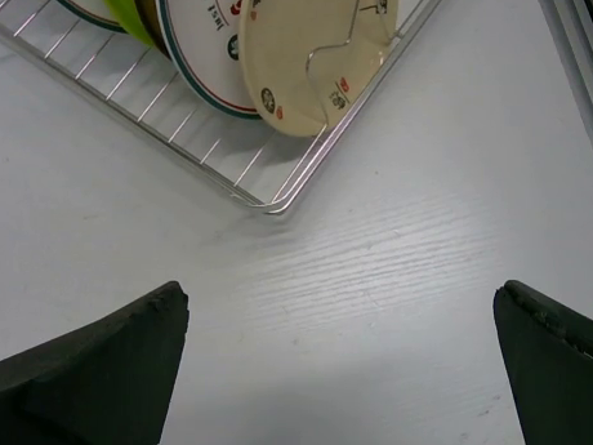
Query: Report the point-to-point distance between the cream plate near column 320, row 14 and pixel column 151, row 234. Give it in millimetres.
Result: 194 mm
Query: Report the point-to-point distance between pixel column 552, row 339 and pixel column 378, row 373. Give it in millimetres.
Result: 260 mm
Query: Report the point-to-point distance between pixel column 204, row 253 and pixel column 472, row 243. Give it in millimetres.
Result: 196 mm
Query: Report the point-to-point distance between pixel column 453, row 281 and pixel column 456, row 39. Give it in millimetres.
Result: 197 mm
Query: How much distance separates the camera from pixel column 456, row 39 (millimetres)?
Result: 399 mm
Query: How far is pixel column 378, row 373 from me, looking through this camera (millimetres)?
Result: 350 mm
